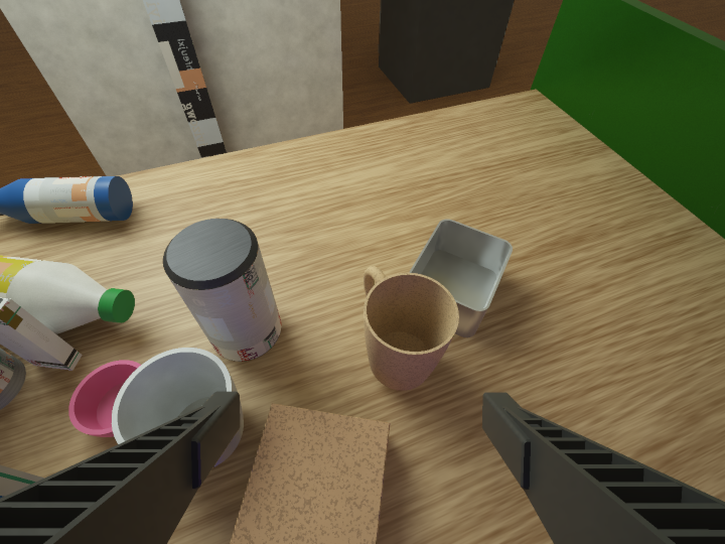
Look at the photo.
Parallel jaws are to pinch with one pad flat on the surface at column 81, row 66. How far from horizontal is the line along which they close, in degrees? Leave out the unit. 0
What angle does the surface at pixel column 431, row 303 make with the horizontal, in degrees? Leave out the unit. 87
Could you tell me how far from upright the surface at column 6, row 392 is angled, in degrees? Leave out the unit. 0
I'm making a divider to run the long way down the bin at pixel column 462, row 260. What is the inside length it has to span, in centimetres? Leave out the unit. 8.9
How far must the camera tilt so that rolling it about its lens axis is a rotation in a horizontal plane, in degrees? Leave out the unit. 37
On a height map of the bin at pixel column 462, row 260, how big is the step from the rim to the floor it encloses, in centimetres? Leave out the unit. 4.6
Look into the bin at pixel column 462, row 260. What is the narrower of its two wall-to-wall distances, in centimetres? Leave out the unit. 7.2
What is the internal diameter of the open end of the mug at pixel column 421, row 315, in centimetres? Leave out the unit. 6.6
